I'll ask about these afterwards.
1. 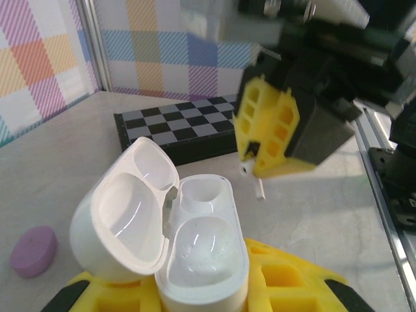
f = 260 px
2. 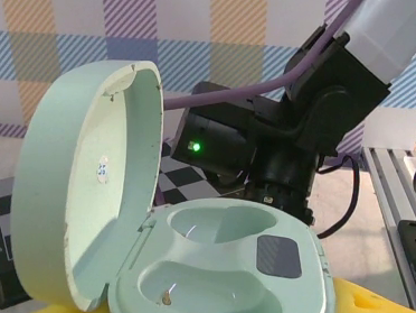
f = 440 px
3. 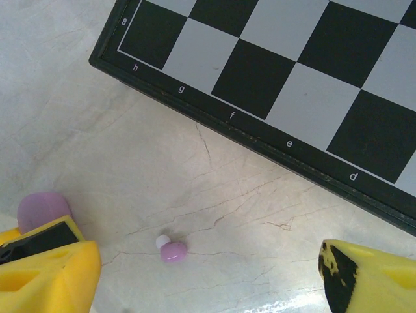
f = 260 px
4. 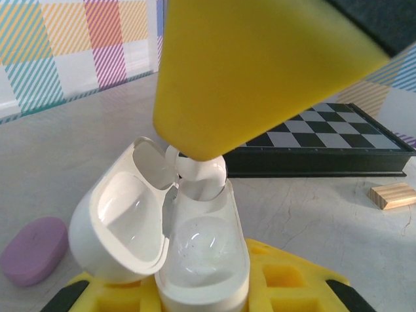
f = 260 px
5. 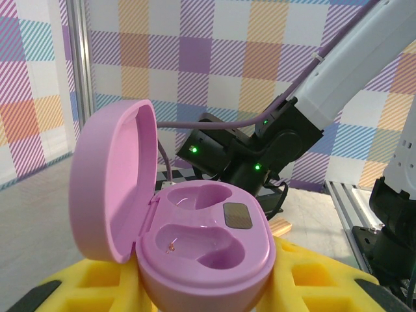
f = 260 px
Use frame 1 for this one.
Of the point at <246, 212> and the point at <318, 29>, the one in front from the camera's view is the point at <318, 29>.
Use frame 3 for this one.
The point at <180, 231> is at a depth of 214 mm.
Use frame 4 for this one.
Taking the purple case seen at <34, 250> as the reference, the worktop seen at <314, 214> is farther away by 100 mm.
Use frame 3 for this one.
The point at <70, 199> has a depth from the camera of 243 mm.
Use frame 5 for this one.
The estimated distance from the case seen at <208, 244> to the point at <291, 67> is 648 mm.
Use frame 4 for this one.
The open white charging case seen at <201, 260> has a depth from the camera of 63 mm.
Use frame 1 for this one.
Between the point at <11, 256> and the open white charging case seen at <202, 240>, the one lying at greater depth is the point at <11, 256>.
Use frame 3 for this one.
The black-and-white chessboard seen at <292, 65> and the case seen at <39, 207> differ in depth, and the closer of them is the black-and-white chessboard.
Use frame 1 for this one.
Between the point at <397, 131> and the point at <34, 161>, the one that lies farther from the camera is the point at <34, 161>.
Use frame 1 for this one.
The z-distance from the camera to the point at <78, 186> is 423 mm.
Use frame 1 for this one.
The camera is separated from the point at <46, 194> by 409 mm.
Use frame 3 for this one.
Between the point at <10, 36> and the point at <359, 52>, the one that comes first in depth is the point at <359, 52>.
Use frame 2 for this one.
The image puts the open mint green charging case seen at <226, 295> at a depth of 82 mm.
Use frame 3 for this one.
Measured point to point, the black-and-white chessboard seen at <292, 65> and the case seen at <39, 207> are 234 mm apart.
